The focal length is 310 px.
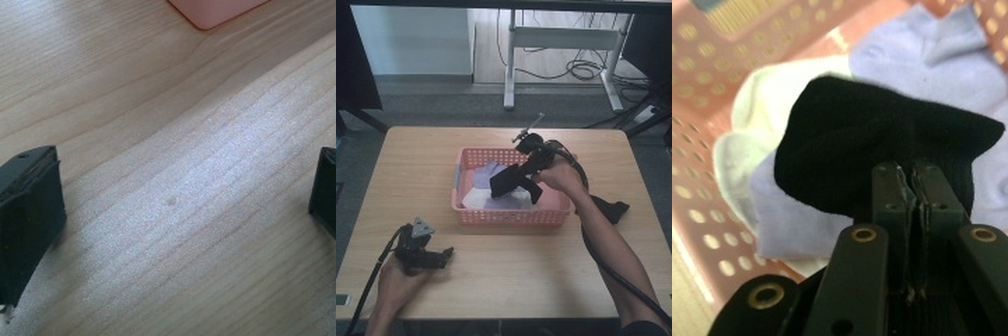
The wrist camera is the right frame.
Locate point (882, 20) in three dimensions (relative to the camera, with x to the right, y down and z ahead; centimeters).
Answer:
(3.3, -11.4, 23.2)

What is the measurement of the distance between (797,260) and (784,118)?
0.329ft

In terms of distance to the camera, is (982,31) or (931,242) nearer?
(931,242)

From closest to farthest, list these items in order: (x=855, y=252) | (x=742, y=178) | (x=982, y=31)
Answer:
(x=855, y=252)
(x=982, y=31)
(x=742, y=178)

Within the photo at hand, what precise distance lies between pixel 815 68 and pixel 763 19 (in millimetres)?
49

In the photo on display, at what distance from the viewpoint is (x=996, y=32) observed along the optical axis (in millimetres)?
175

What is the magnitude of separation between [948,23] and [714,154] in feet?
0.566

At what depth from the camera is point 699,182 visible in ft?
0.593

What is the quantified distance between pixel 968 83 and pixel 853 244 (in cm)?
16.5

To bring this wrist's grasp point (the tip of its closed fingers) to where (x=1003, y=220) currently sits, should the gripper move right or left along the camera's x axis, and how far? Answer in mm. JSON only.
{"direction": "right", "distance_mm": 80}

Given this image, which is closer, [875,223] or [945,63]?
[875,223]

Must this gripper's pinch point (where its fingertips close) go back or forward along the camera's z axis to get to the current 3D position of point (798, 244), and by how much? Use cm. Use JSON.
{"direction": "forward", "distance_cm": 7.3}

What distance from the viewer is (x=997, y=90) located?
0.188m

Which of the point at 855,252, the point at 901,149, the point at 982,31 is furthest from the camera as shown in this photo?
the point at 982,31

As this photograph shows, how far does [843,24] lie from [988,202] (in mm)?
171

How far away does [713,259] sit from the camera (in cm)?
14.6

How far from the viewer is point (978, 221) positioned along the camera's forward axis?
0.604 feet

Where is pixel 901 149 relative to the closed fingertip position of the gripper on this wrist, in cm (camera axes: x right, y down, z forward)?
(0.4, -1.5, 1.9)

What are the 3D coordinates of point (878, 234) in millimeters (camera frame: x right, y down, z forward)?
(9, 16, 71)

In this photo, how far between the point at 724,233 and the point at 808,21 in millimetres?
154

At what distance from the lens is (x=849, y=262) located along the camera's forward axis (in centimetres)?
6.2

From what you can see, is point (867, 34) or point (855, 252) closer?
point (855, 252)

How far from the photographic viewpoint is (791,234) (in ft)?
0.605

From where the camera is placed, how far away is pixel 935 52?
7.88 inches

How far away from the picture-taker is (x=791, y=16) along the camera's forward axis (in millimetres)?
210

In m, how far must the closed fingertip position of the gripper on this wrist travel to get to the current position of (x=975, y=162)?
0.106

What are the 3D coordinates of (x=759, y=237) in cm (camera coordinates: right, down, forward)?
(-4.5, 3.9, 18.0)
